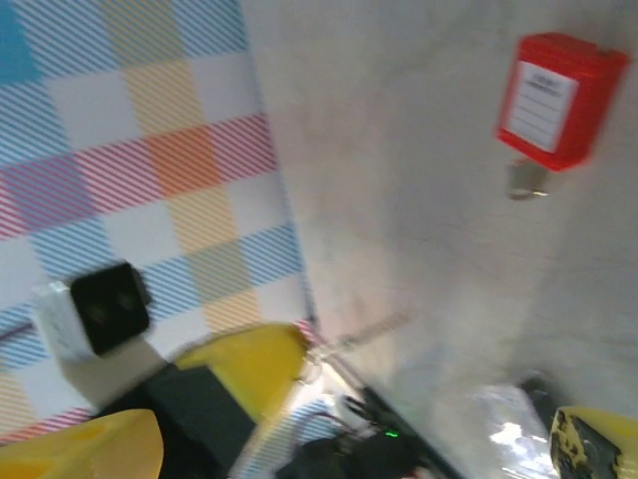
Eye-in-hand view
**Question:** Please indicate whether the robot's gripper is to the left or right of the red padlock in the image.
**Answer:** left

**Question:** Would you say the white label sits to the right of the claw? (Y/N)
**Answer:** Y

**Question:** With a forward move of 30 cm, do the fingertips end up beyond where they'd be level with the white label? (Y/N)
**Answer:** Y

